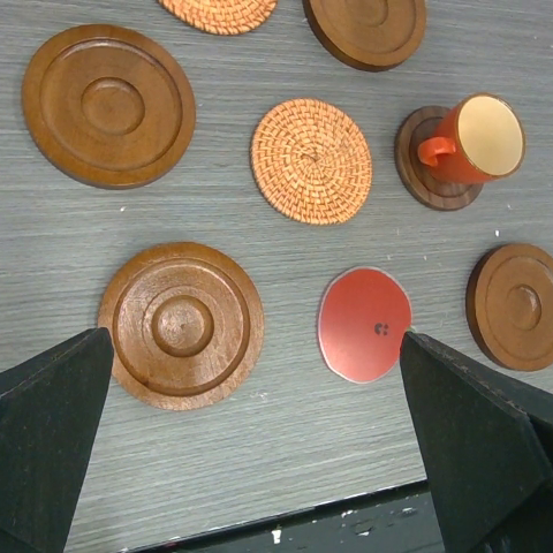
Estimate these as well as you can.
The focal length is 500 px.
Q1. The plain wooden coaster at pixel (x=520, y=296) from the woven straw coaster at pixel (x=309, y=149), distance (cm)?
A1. 22.4 cm

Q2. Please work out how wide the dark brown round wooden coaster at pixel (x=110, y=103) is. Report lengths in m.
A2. 0.108 m

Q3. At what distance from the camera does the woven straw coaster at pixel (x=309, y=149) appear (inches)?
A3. 14.7 in

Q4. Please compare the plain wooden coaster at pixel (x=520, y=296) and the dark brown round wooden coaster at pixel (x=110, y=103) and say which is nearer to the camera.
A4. The dark brown round wooden coaster

